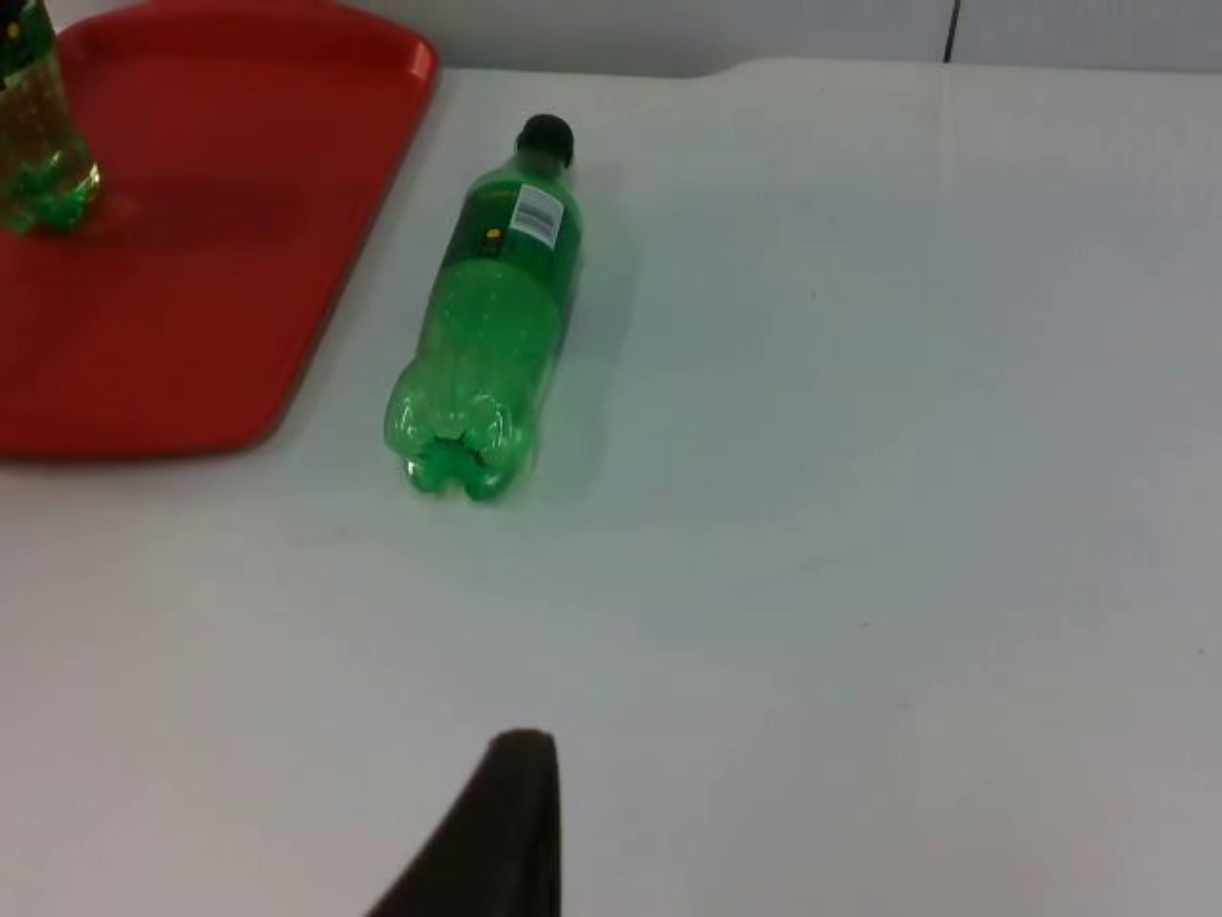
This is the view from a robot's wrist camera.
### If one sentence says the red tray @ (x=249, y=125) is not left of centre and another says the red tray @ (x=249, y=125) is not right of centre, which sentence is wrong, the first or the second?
the first

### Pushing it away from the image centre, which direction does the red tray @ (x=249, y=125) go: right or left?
left

